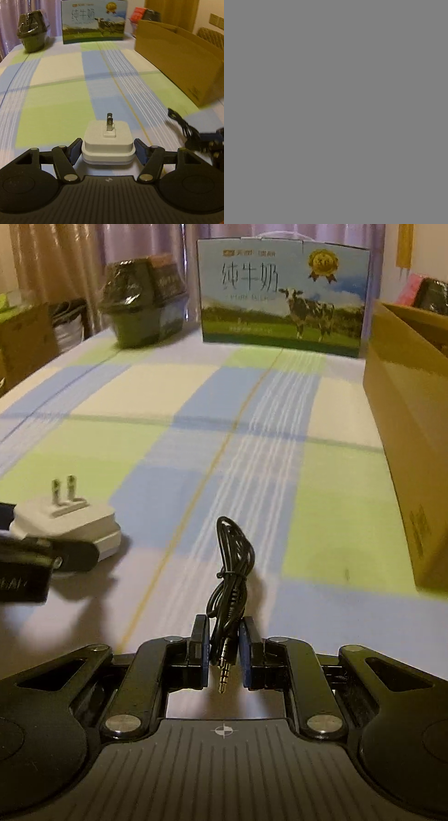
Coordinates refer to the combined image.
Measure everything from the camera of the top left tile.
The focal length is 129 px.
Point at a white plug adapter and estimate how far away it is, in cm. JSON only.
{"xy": [108, 143], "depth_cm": 12.7}
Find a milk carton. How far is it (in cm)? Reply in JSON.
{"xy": [94, 21], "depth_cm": 43.8}
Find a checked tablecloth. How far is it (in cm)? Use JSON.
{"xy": [56, 96], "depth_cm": 25.5}
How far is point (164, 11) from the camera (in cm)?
59.9
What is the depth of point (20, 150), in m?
0.16
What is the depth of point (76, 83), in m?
0.29
